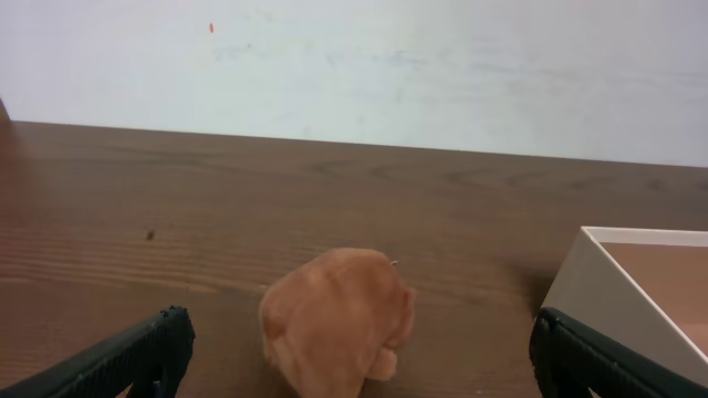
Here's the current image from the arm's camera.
Estimate how far from the lens the surface at (416, 192) is. Give it in millimeters. Return JSON.
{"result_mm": 485}
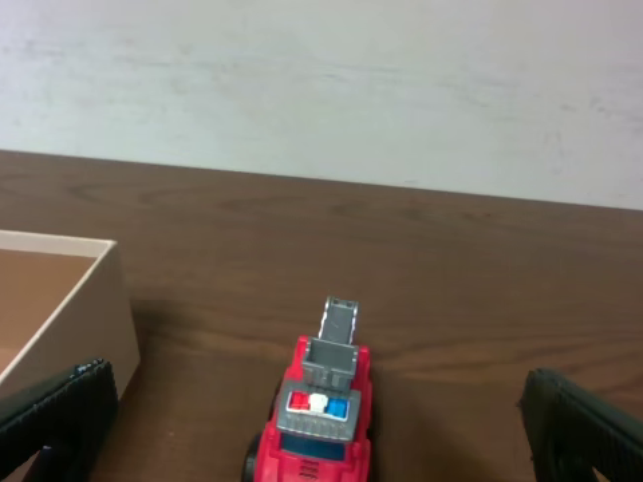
Estimate how far from the lens the surface at (174, 91) is. Give it in millimeters. Return JSON.
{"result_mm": 547}
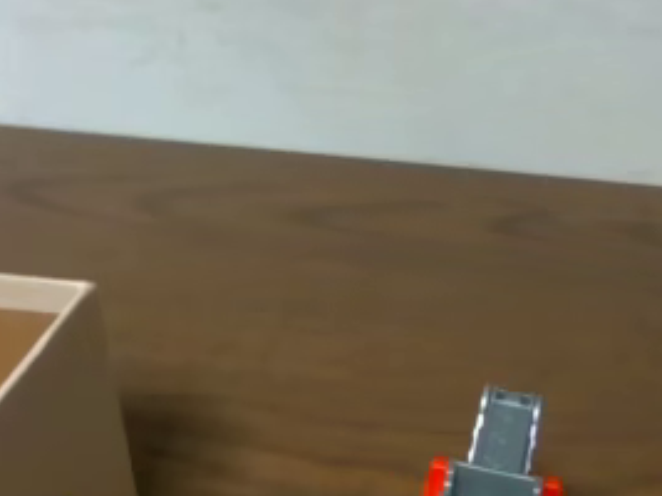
Estimate how far from the lens the surface at (172, 487) is. Give it in millimeters. Return JSON.
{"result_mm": 337}
